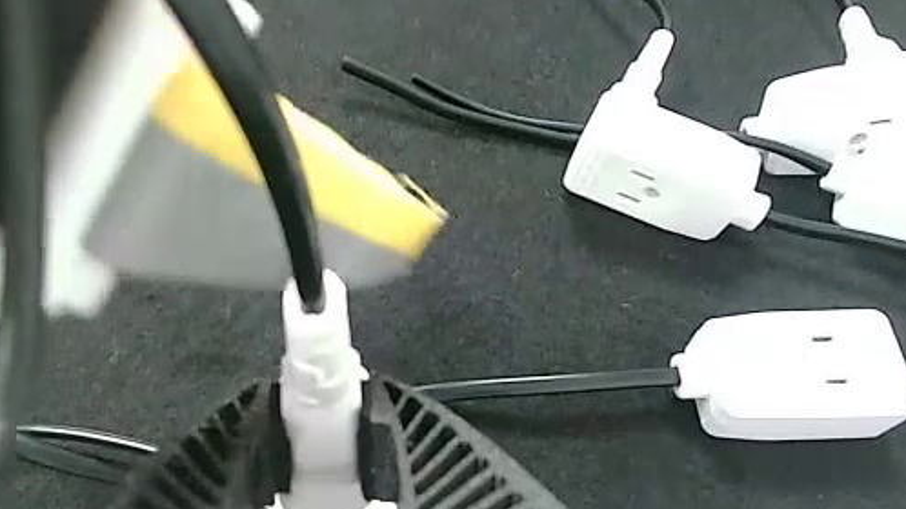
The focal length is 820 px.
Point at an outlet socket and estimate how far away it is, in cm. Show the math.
Location: (805, 371)
Opposite edges: (794, 312), (797, 439)
Size in pixels = sqrt((797 - 794)^2 + (439 - 312)^2) = 127 px
Physical size: about 3.2 cm
Depth = focal length * physical size / size in pixels = 820 * 3.2 / 127 = 20.7 cm
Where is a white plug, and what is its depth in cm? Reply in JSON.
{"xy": [322, 439], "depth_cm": 12.2}
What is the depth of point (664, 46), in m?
0.257
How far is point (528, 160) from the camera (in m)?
0.262
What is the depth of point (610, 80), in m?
0.283
